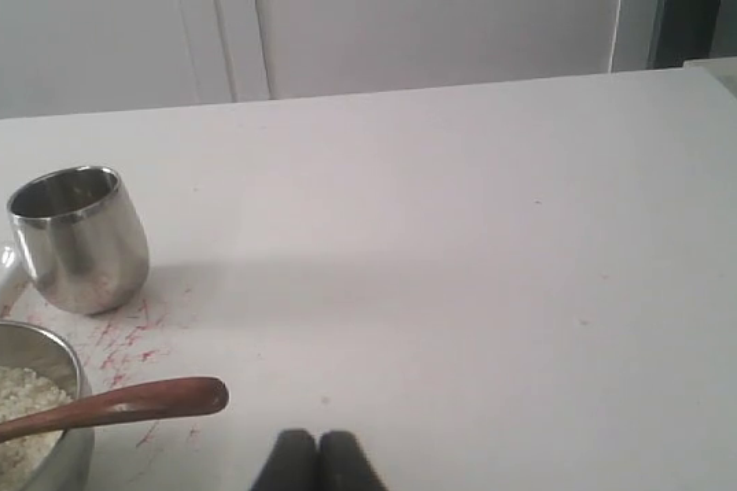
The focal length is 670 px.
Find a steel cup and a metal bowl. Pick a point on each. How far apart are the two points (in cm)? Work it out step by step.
Steel cup: pixel (80, 240), depth: about 40.6 cm
Metal bowl: pixel (37, 480), depth: about 25.2 cm
Gap in the image plane: about 10.9 cm
Depth gap = 40.6 - 25.2 = 15.4 cm
Straight-line distance = sqrt(gap in the image plane^2 + depth gap^2) = sqrt(10.9^2 + 15.4^2) = 18.9 cm
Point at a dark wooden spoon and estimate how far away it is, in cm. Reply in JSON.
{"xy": [78, 409], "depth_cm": 26.6}
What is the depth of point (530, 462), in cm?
31.9
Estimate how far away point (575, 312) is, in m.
0.404
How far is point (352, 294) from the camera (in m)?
0.444
